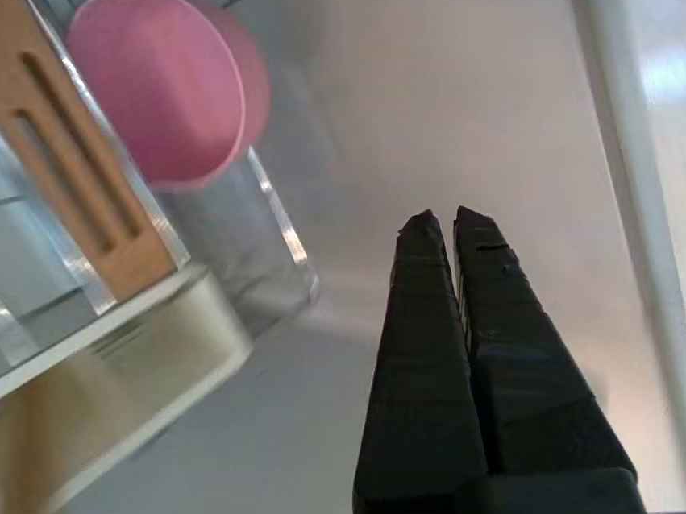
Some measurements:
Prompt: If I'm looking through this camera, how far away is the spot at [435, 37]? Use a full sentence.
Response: The spot at [435, 37] is at a depth of 0.325 m.

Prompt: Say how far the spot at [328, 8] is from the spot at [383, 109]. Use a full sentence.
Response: The estimated distance from the spot at [383, 109] to the spot at [328, 8] is 0.079 m.

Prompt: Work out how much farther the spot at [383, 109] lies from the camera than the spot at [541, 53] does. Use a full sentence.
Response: The front-to-back separation from the spot at [541, 53] back to the spot at [383, 109] is 0.108 m.

